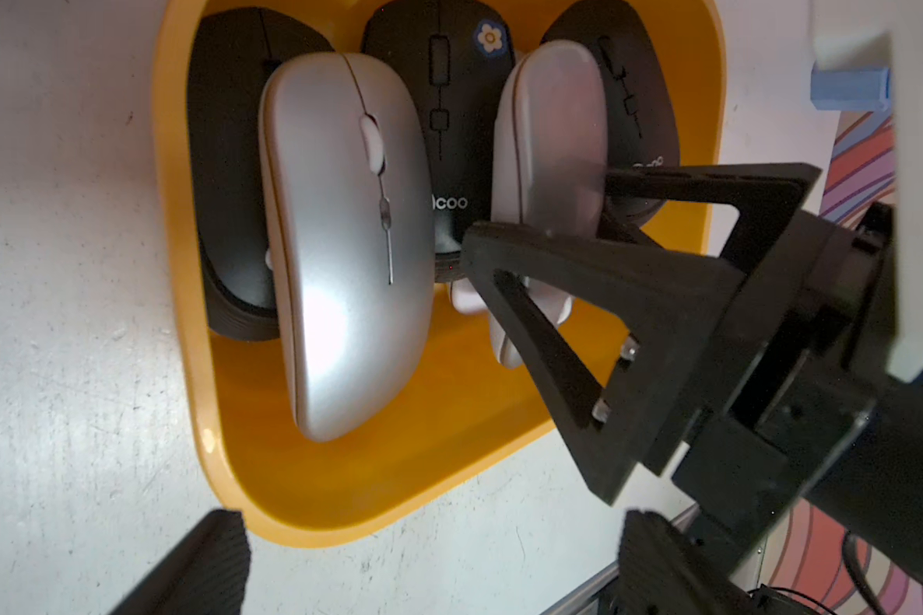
**Question:** Were the two exactly the same model, which would appear bigger in this gripper's view, the branded black mouse at (601, 22) or the silver mouse at (346, 184)?
Options: the branded black mouse | the silver mouse
**Answer:** the silver mouse

**Question:** To slide the branded black mouse at (601, 22) until it touches the silver mouse at (346, 184), which way, right or left, must the branded black mouse at (601, 22) be pushed as seen in the image?
Options: right | left
**Answer:** left

**Question:** If you tore the picture into two strips with a vertical tear separating the silver mouse at (346, 184) from the branded black mouse at (601, 22), which strip would the silver mouse at (346, 184) be on, the left or right strip?
Options: left | right
**Answer:** left

